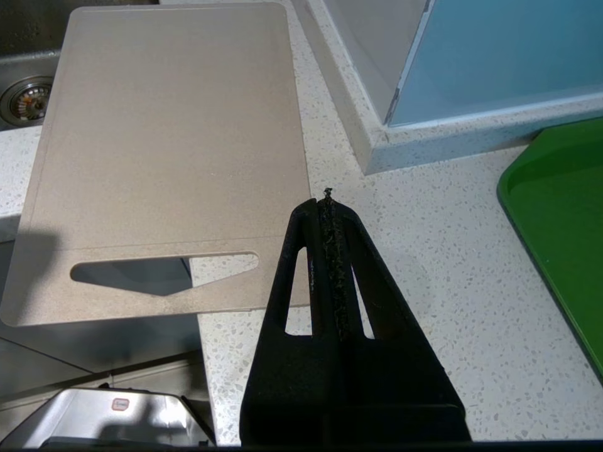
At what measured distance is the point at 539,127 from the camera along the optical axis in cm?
40.2

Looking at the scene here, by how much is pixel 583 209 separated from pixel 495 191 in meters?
0.085

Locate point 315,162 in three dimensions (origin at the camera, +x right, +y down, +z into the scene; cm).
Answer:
(1.2, -6.2, 39.3)

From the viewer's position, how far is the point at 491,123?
14.98 inches

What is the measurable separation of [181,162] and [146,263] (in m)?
0.104

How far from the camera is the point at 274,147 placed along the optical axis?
1.287 ft

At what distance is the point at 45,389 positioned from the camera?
0.933 m

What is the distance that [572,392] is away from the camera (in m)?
0.313

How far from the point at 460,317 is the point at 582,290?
116 mm

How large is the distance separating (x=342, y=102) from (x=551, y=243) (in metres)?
0.235

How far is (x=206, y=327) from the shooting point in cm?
30.9

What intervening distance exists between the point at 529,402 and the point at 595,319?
98 mm

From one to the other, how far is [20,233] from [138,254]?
106 millimetres

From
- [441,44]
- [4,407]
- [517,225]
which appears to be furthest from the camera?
[4,407]

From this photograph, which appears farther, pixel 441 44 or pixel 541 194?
pixel 541 194

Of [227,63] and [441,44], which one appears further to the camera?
[227,63]

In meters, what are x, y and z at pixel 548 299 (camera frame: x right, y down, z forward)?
(0.209, 0.063, 0.349)

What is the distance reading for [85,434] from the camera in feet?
2.534

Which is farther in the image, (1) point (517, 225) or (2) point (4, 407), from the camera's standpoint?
(2) point (4, 407)

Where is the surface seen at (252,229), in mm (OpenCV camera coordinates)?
(-44, 3, 350)

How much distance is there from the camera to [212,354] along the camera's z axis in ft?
0.987

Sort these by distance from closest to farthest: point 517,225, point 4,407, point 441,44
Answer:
point 441,44 < point 517,225 < point 4,407

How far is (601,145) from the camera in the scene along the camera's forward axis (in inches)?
16.17
